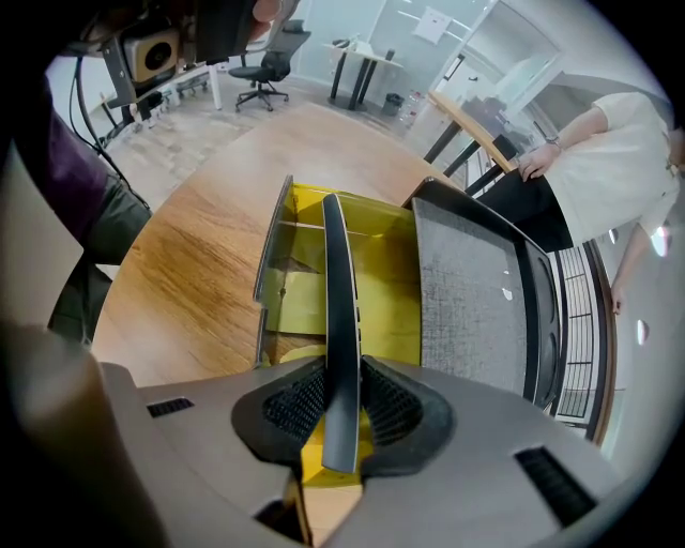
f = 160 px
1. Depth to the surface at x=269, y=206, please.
13.5 cm
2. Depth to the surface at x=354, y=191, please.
16.6 cm
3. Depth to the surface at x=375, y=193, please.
17.3 cm
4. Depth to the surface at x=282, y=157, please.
15.2 cm
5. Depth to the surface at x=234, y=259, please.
11.6 cm
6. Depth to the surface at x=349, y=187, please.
16.4 cm
